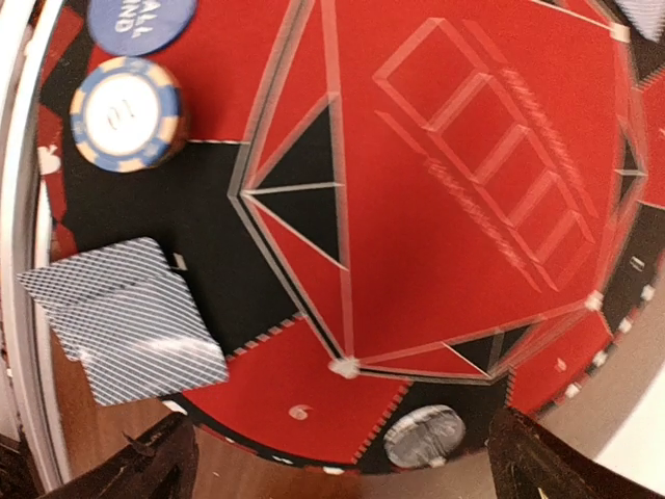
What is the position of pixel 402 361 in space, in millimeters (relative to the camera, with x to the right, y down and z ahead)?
(39, 69, 202)

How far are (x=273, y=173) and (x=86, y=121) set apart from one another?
0.264 ft

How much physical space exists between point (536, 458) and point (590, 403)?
0.363 meters

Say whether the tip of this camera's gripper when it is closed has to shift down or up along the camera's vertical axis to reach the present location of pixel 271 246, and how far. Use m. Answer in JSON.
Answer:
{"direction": "up", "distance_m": 0.055}

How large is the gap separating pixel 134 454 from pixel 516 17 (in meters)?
0.237

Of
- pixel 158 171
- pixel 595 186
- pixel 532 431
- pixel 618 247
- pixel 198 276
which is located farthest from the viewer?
pixel 618 247

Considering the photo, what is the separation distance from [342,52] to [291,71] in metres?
0.024

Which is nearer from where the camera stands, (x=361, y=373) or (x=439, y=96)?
(x=439, y=96)

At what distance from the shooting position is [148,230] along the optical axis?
0.474 feet

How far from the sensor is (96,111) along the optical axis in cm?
9.4

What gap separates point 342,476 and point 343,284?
174mm

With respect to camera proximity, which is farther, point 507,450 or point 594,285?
point 594,285

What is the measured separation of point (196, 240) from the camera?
151 millimetres

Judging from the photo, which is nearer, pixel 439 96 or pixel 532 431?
pixel 532 431

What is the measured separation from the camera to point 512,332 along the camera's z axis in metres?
0.217

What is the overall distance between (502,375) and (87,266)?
27.2 cm

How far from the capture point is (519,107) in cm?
16.2

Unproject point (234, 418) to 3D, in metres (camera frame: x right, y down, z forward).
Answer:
(-0.063, 0.104, 0.192)

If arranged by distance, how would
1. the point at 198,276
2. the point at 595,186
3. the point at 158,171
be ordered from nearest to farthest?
1. the point at 158,171
2. the point at 198,276
3. the point at 595,186

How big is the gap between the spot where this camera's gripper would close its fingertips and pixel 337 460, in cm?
16.6

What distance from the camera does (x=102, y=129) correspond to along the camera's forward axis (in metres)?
0.097

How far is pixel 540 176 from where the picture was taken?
0.179m

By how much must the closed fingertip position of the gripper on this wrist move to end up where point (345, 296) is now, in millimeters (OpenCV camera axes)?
(2, -29, 86)

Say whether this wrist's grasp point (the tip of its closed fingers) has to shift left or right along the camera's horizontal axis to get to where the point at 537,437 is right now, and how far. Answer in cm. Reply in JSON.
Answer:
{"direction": "right", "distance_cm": 4.8}

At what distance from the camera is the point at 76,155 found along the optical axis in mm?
125

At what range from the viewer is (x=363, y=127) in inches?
5.92

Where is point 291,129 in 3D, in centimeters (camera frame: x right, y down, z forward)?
(-2.0, -5.0, 14.4)
